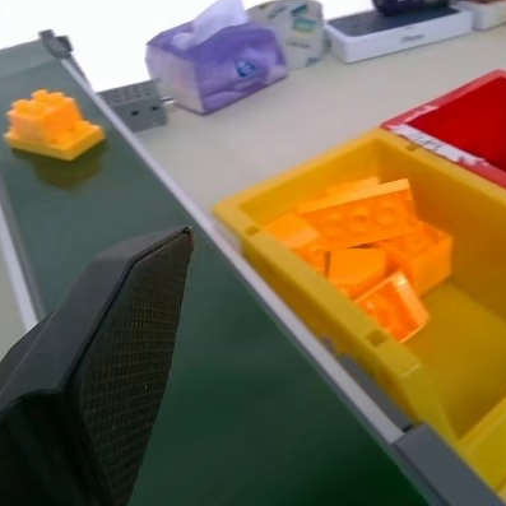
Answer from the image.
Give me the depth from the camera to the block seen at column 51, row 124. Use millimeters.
about 322 millimeters
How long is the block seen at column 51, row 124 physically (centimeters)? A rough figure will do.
about 6 centimeters
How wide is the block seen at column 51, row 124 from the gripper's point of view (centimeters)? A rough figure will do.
about 4 centimeters
